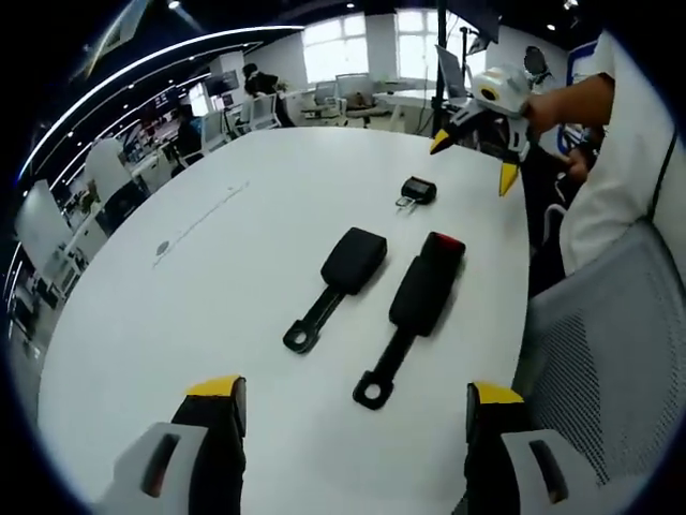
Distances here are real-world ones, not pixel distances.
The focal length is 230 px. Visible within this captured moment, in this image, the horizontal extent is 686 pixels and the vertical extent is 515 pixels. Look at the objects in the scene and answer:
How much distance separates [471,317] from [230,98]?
4.11m

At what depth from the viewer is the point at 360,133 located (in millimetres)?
577

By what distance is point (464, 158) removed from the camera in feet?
1.51

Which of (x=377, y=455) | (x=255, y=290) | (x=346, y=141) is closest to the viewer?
(x=377, y=455)

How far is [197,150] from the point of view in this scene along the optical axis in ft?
5.21

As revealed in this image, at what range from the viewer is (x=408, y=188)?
341 mm

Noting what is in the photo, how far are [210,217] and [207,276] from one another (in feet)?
0.51

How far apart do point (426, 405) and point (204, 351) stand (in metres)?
0.23

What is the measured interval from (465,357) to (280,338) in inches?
7.21

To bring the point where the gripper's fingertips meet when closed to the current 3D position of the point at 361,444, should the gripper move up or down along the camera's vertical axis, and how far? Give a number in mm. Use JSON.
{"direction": "down", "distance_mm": 81}

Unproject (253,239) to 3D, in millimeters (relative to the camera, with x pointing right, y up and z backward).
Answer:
(-141, 48, -303)

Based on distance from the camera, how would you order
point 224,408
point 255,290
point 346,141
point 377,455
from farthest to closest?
point 346,141
point 255,290
point 377,455
point 224,408

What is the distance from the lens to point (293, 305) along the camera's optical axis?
23.7 centimetres

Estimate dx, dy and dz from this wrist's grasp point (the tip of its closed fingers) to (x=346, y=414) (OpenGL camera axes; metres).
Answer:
(-0.007, -0.060, -0.049)

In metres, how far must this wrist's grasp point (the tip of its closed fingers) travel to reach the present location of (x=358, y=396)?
0.07

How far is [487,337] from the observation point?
19.8 centimetres

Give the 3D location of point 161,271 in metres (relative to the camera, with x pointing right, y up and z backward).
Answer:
(-0.308, 0.002, -0.273)

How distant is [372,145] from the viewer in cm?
50.8

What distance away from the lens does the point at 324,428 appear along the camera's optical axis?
0.16 m

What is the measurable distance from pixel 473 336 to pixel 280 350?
0.632 ft

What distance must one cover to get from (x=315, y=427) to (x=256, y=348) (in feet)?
0.31

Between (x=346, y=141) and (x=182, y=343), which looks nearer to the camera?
(x=182, y=343)

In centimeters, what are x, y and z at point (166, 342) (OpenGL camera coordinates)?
(-22.4, -8.5, -19.8)

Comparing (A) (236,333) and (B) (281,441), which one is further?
(A) (236,333)

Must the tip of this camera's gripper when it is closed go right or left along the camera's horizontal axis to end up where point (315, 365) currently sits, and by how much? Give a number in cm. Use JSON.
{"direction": "left", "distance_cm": 3.6}

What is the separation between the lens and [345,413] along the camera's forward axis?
0.540 ft

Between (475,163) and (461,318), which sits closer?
(461,318)
